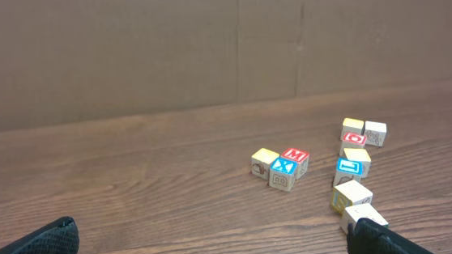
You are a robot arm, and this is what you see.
Ignoring sideways offset, the white block at 360,211 is ahead of the fingertips along the tool axis by 14.6 cm.
Relative to the jaws, the side-to-side position of the white block at 360,211 is 15.9 cm to the right.
